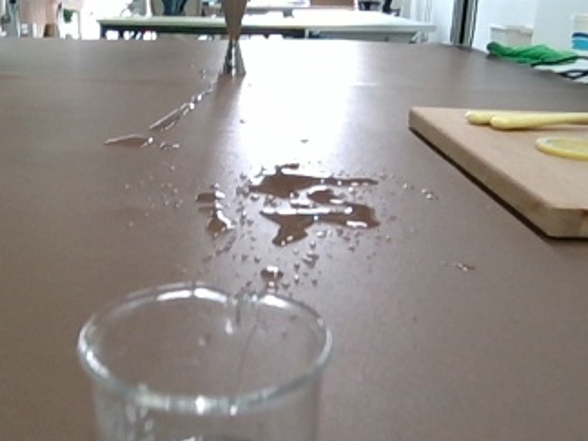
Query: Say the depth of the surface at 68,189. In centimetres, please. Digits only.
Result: 43.9
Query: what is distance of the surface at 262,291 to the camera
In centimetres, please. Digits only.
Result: 30.2
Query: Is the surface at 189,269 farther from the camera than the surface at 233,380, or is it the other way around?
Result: surface at 189,269
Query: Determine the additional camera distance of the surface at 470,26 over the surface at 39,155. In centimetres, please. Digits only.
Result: 116.8
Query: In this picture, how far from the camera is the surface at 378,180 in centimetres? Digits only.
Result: 49.3
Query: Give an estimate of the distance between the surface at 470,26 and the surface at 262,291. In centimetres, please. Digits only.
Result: 153.8
